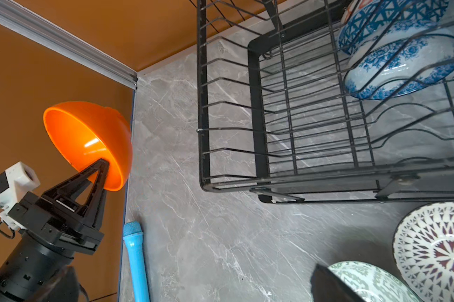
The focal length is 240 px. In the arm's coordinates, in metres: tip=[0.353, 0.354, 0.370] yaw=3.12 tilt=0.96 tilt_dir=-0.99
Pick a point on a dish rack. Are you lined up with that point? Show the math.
Dish rack: at (296, 142)
Going straight down, the gripper lands at: (335, 230)
Gap right in the picture: about -0.041 m
Gap up in the picture: about 0.138 m
Picture right, in the arm's axes = (cos(yaw), sin(yaw)) = (cos(3.12), sin(3.12)) = (-1.000, 0.022)
Picture up, in the arm's axes = (-sin(yaw), cos(yaw)) = (-0.022, -1.000)
Move = gap right * picture right + gap up * picture up = -0.041 * (-1.000, 0.022) + 0.138 * (-0.022, -1.000) = (0.038, -0.139) m
New position = tip + move = (0.353, 0.354) + (0.038, -0.139) = (0.391, 0.215) m
Distance to move = sqrt(0.038^2 + (-0.139)^2) = 0.144 m
Lined up (within 0.02 m)? 0.144 >= 0.02, so no
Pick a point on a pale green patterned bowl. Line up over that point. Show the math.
Pale green patterned bowl: at (378, 286)
Going straight down, the gripper lands at: (335, 230)
Gap right in the picture: about 0.041 m
Gap up in the picture: about -0.064 m
Picture right, in the arm's axes = (cos(yaw), sin(yaw)) = (cos(3.12), sin(3.12)) = (-1.000, 0.022)
Picture up, in the arm's axes = (-sin(yaw), cos(yaw)) = (-0.022, -1.000)
Move = gap right * picture right + gap up * picture up = 0.041 * (-1.000, 0.022) + (-0.064) * (-0.022, -1.000) = (-0.040, 0.065) m
New position = tip + move = (0.353, 0.354) + (-0.040, 0.065) = (0.313, 0.419) m
Distance to move = sqrt((-0.040)^2 + 0.065^2) = 0.076 m
Already lined up (within 0.02 m)? 0.076 >= 0.02, so no
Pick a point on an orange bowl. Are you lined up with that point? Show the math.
Orange bowl: at (102, 129)
Going straight down, the gripper lands at: (335, 230)
Gap right in the picture: about -0.181 m
Gap up in the picture: about 0.114 m
Picture right, in the arm's axes = (cos(yaw), sin(yaw)) = (cos(3.12), sin(3.12)) = (-1.000, 0.022)
Picture up, in the arm's axes = (-sin(yaw), cos(yaw)) = (-0.022, -1.000)
Move = gap right * picture right + gap up * picture up = -0.181 * (-1.000, 0.022) + 0.114 * (-0.022, -1.000) = (0.178, -0.118) m
New position = tip + move = (0.353, 0.354) + (0.178, -0.118) = (0.531, 0.236) m
Distance to move = sqrt(0.178^2 + (-0.118)^2) = 0.214 m
Lined up (within 0.02 m)? 0.214 >= 0.02, so no
